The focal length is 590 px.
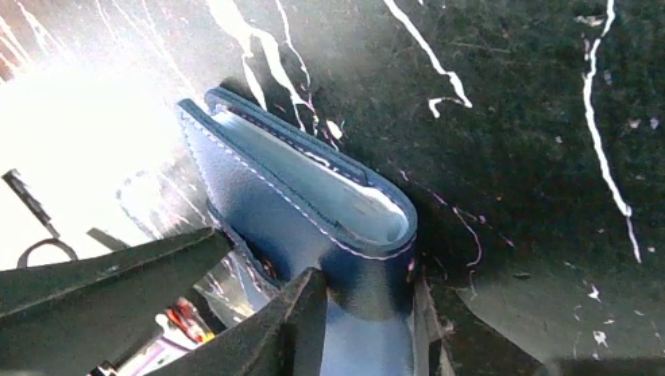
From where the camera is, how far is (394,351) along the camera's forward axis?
161mm

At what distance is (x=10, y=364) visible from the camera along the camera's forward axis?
0.148 meters

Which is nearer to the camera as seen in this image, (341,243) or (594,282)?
(594,282)

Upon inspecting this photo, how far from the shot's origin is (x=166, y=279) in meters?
0.177

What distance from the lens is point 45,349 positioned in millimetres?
155

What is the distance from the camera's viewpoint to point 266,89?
0.148 metres

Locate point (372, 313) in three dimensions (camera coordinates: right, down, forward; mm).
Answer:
(10, 31, 145)

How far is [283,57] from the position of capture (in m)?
0.133

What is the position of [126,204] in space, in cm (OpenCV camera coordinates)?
(-11.8, 1.0, 35.3)

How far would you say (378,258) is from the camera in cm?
12.5

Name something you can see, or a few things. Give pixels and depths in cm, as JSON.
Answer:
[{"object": "pale sleeve", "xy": [367, 209], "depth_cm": 13.2}, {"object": "covers", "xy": [270, 192], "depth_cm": 14.3}]

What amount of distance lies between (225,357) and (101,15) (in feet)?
0.470

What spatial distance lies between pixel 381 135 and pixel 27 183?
0.608 metres

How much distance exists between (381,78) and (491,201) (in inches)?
1.25

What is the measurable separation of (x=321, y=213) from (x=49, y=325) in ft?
0.246

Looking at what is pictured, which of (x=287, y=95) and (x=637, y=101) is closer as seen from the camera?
(x=637, y=101)

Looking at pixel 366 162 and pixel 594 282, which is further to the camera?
pixel 366 162

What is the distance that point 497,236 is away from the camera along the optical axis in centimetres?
11.7
